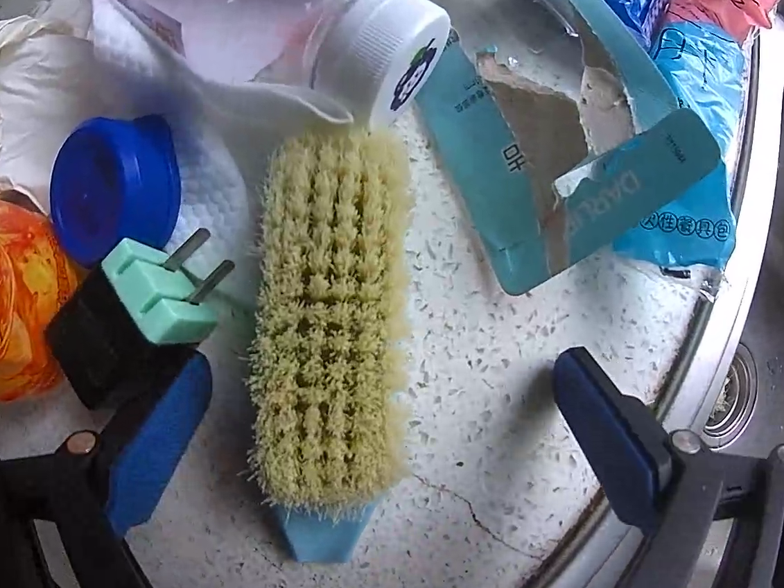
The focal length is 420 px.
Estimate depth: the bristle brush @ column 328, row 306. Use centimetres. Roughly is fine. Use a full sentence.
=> The bristle brush @ column 328, row 306 appears at a camera distance of 9 cm.
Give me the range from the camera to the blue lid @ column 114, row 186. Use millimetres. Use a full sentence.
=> Looking through the camera, the blue lid @ column 114, row 186 is about 96 mm away.
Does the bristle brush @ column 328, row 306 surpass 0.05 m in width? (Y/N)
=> N
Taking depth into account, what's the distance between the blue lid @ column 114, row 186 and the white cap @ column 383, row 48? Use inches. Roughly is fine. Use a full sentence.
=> Taking depth into account, the blue lid @ column 114, row 186 and the white cap @ column 383, row 48 are 3 in apart.
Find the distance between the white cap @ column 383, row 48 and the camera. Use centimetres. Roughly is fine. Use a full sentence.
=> The white cap @ column 383, row 48 is at a depth of 9 cm.
